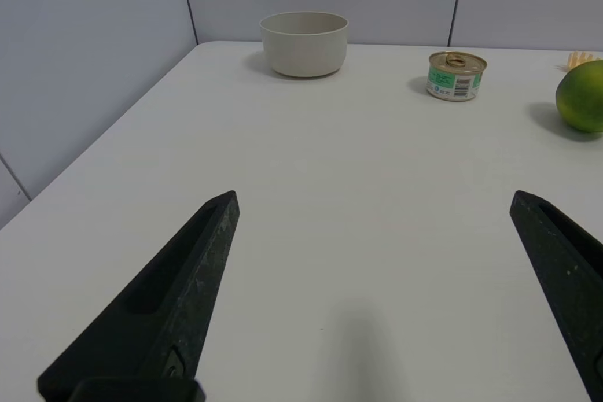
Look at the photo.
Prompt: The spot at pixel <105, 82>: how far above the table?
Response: 1.2 inches.

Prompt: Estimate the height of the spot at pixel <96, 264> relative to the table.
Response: 0.0 inches.

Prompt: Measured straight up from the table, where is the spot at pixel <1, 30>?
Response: 4.1 inches.

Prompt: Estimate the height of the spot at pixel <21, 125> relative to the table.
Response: 1.7 inches.

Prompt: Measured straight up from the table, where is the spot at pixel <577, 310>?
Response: 4.2 inches.

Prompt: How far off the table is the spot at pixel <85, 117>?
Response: 0.6 inches.

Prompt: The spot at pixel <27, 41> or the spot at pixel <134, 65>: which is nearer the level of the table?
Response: The spot at pixel <134, 65>.

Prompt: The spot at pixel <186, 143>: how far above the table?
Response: 0.0 inches.

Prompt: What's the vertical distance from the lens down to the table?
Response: 7.1 inches.

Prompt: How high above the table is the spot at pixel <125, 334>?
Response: 4.7 inches.

